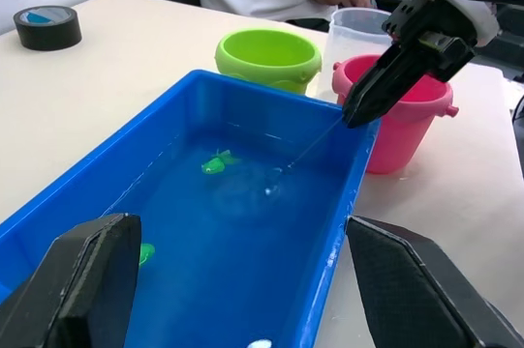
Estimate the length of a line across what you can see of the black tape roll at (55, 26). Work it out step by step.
Physical size ≈ 8.8 cm
Opposite edges: (17, 32), (79, 23)
Size in pixels = √((79 − 17)² + (32 − 23)²) = 63 px
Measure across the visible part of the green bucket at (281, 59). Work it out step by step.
Physical size ≈ 10.4 cm
Opposite edges: (219, 43), (319, 70)
Size in pixels = √((319 − 219)² + (70 − 43)²) = 104 px
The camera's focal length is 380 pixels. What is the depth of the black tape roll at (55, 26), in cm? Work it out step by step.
Depth = focal length × physical size / size in pixels = 380 × 8.8 / 63 = 53.1 cm
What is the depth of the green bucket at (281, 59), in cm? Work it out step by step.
Depth = focal length × physical size / size in pixels = 380 × 10.4 / 104 = 38.0 cm
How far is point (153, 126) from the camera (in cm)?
31.4
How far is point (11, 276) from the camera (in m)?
0.222
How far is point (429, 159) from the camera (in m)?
0.401
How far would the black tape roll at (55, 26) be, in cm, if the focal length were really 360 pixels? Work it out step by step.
Depth = focal length × physical size / size in pixels = 360 × 8.8 / 63 = 50.3 cm
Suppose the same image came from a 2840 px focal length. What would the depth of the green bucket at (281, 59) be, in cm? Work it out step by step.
Depth = focal length × physical size / size in pixels = 2840 × 10.4 / 104 = 284.0 cm
